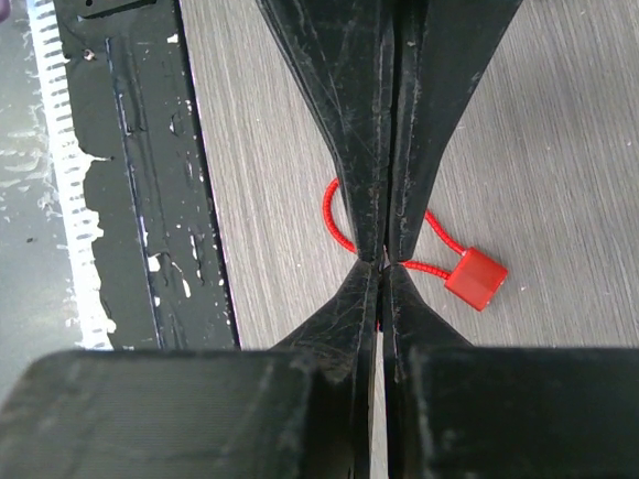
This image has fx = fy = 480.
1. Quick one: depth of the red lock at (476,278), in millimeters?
318 mm.
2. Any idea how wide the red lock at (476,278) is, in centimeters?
3.0 cm.
